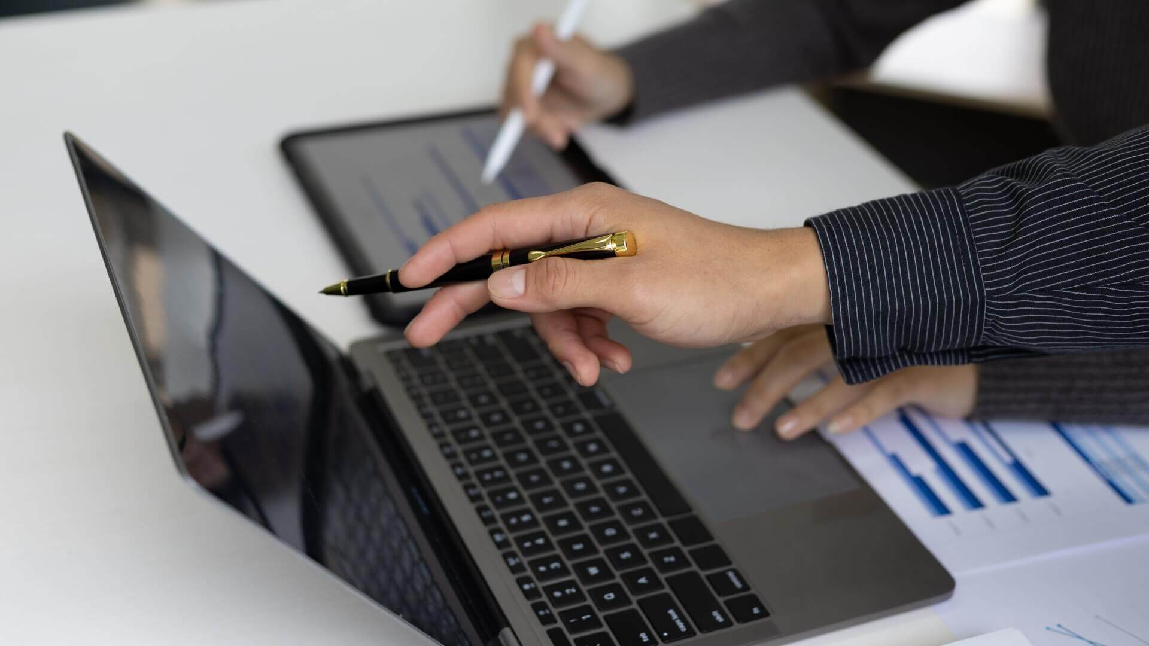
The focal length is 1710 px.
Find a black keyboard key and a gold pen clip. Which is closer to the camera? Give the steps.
Black keyboard key: at (643, 466), depth ~ 81.9 cm
Gold pen clip: at (593, 245), depth ~ 74.4 cm
Comparison: 74.4 < 81.9
Closer: gold pen clip
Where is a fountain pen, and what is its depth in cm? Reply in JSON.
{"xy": [492, 264], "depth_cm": 76.8}
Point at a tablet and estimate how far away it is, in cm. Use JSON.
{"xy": [417, 185], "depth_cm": 101.9}
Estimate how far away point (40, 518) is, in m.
0.77
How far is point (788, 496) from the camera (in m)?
0.81
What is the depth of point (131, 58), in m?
1.14
